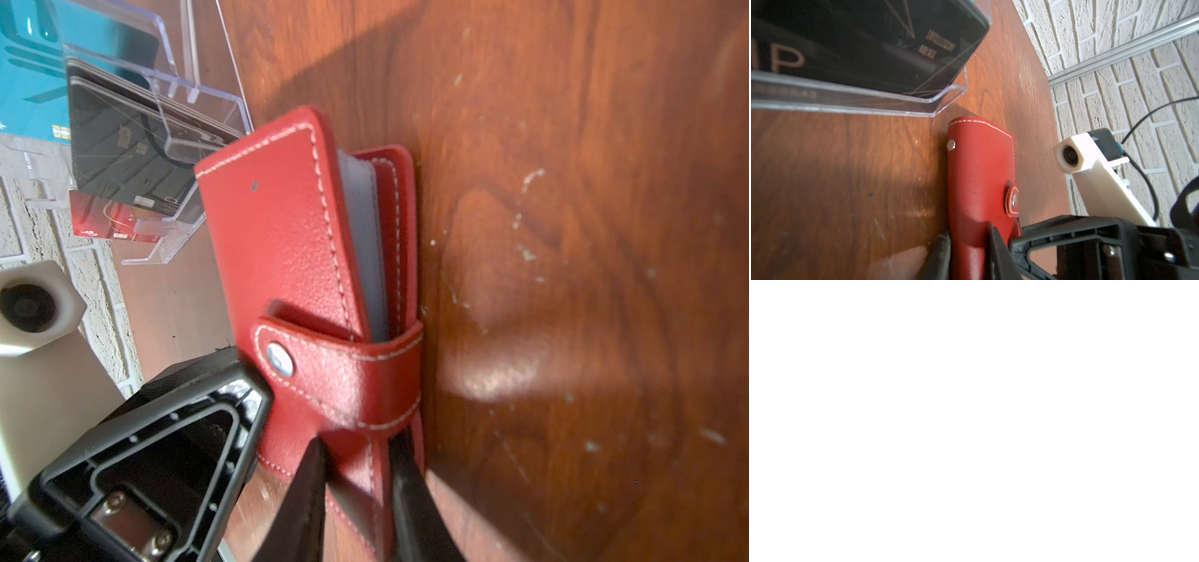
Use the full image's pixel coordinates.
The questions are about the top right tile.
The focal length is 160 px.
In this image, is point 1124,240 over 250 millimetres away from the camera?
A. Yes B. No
B
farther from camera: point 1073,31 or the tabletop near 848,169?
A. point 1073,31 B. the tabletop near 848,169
A
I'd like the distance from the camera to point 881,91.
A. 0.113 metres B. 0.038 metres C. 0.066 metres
C
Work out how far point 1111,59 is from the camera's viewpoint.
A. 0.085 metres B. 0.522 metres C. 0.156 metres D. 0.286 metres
B
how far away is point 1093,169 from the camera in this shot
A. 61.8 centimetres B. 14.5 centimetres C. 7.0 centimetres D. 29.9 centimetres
B
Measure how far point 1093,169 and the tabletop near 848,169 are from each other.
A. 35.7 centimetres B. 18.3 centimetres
B
